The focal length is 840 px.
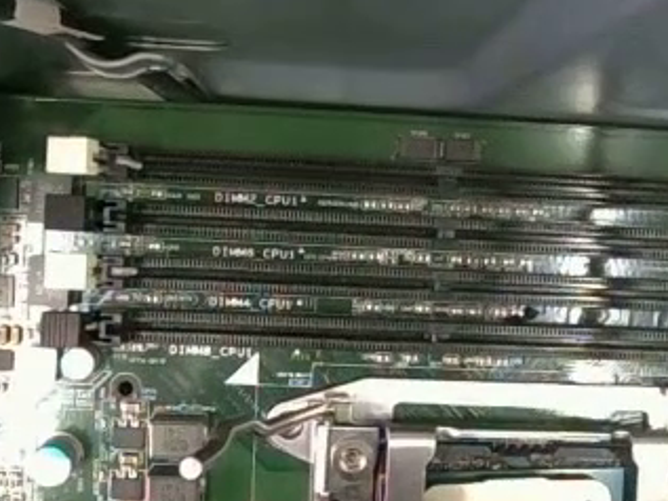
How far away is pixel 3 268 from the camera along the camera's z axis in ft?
0.524

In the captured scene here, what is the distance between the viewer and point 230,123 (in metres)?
0.163

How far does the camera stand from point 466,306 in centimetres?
16.7

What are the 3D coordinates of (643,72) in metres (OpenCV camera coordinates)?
(0.049, -0.028, 0.134)

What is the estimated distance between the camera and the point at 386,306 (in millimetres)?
166

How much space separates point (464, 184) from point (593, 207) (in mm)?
27

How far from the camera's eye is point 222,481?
16.4 centimetres

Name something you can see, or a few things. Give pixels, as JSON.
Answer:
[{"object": "thin wire locking lever", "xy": [253, 428]}]

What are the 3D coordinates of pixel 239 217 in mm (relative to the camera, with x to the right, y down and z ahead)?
(-18, -6, 162)

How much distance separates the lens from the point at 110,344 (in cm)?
14.7

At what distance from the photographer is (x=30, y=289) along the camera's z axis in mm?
159

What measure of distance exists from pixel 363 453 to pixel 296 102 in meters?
0.070

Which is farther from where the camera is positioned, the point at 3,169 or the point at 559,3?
the point at 3,169

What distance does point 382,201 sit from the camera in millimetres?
165

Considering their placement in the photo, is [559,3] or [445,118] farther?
[445,118]

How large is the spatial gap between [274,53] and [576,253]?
72 mm

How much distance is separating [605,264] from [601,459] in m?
0.039
